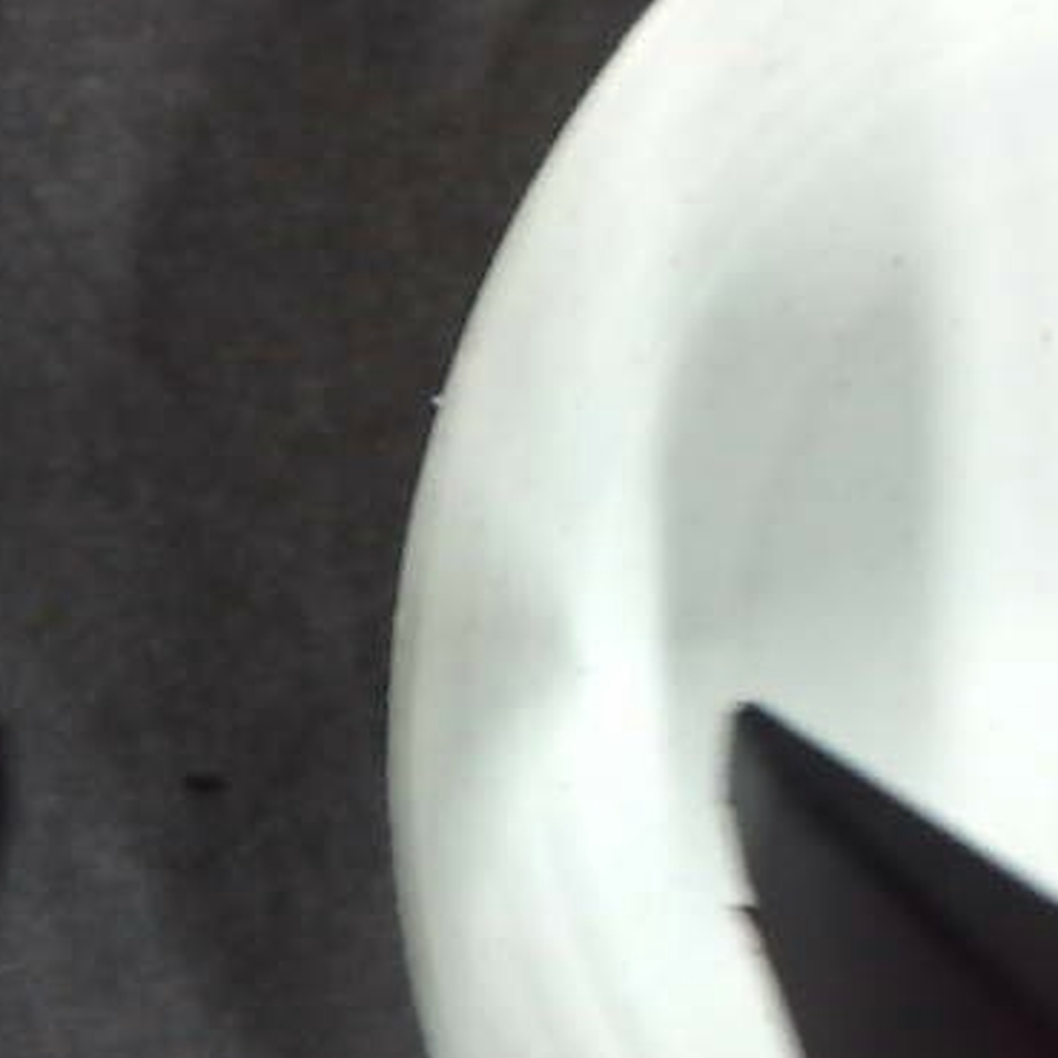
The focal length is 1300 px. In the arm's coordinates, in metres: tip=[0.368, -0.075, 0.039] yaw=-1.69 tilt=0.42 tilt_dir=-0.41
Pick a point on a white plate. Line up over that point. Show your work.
White plate: pixel (852, 420)
Spot straight below the gripper: (378, 747)
Error right in the image ≈ 0.055 m
Error up in the image ≈ 0.032 m
Image right, in the arm's axes = (cos(yaw), sin(yaw)) = (cos(-1.69), sin(-1.69)) = (-0.119, -0.993)
Image up, in the arm's axes = (-sin(yaw), cos(yaw)) = (0.993, -0.119)
Move = error right · image right + error up · image up = 0.055 · (-0.119, -0.993) + 0.032 · (0.993, -0.119) = (0.025, -0.058) m
Goal = tip + move = (0.368, -0.075) + (0.025, -0.058) = (0.393, -0.133) m
Length of the move = √(0.025² + (-0.058)²) = 0.063 m
Lined up to begin with (within 0.02 m)? 0.063 ≥ 0.02, so no
